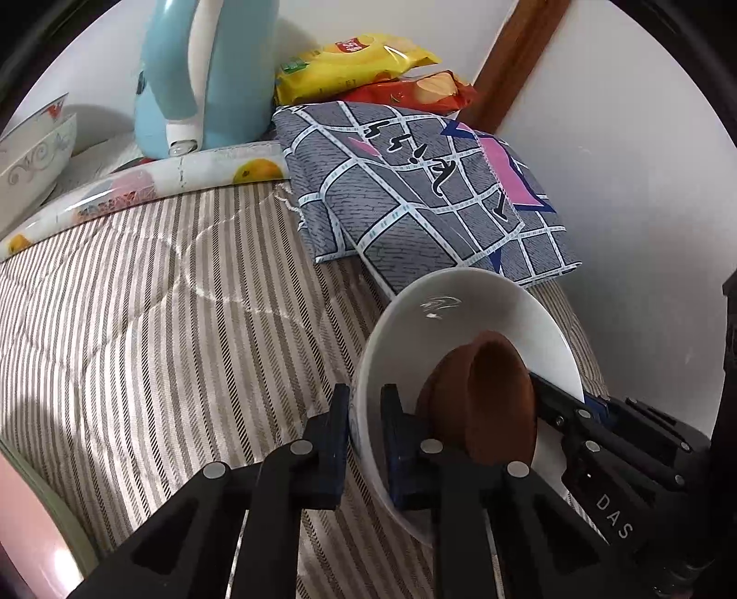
Estimate how far from the lens the point at (180, 289) is. A rough figure will do. Answer: It's about 143 millimetres away.
Estimate how far from the lens the point at (305, 556) is. A rough figure will do. Answer: It's about 97 millimetres away.
Estimate how far from the lens the point at (569, 298) is. A rough figure will do. Answer: It's about 359 millimetres away.
Estimate how far from the lens the point at (215, 329) is. A rough figure will do. Answer: It's about 139 millimetres away.
